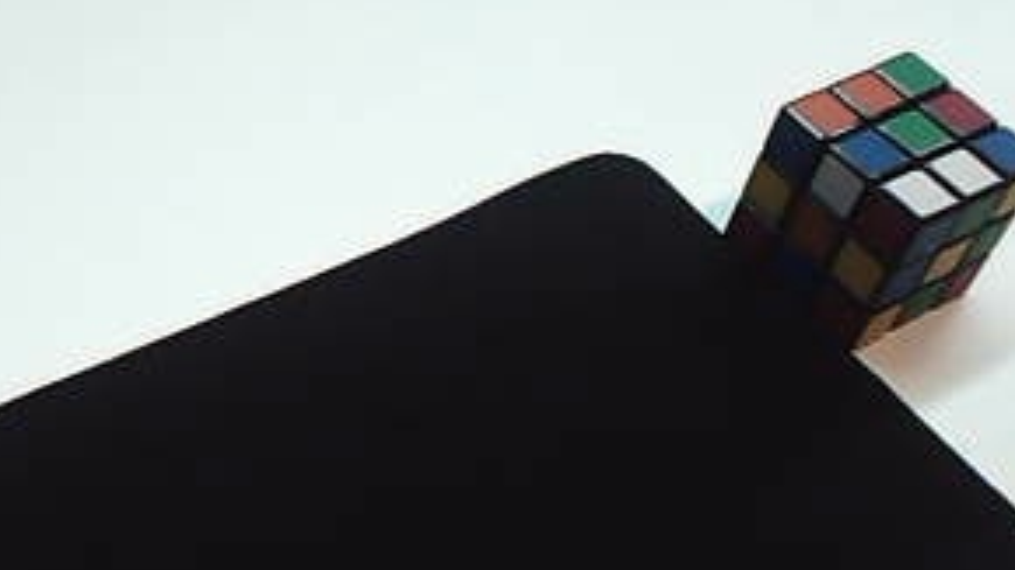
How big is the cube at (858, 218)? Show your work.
True size ≈ 7.8 cm
Edge pixels: (794, 298), (961, 91)
Size in the image = √((961 - 794)² + (298 - 91)²) = 266 px
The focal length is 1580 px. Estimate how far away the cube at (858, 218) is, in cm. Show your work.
Depth = focal length × true size / size in the image = 1580 × 7.8 / 266 = 46.3 cm
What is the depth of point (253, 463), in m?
0.438
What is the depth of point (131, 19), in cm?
55.6
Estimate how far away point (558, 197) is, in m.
0.517
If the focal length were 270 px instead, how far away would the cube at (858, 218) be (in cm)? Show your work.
Depth = focal length × true size / size in the image = 270 × 7.8 / 266 = 7.9 cm
